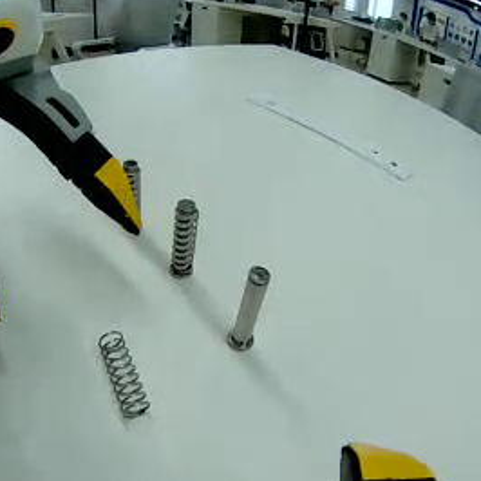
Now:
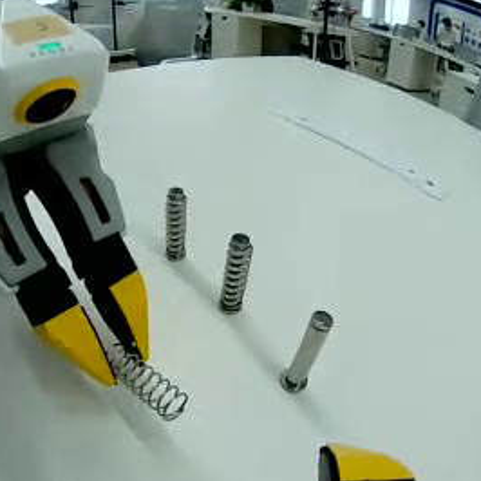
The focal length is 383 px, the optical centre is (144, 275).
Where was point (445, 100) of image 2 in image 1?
[425, 92]
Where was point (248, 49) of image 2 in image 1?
[227, 39]
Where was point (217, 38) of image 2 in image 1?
[197, 28]
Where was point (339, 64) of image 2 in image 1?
[318, 55]
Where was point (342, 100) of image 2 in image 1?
[317, 88]
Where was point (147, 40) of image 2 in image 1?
[126, 29]
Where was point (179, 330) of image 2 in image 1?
[134, 296]
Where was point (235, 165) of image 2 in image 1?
[199, 146]
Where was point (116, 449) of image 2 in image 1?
[70, 406]
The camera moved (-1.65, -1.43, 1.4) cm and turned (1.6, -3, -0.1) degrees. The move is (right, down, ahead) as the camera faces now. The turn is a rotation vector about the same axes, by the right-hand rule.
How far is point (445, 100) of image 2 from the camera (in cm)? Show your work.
Same point in image 1: (425, 92)
Lens distortion: too large to triangulate
Depth ≈ 168.4 cm
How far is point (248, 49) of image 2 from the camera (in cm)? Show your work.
Same point in image 1: (227, 39)
Lens distortion: too large to triangulate
Depth ≈ 329.3 cm
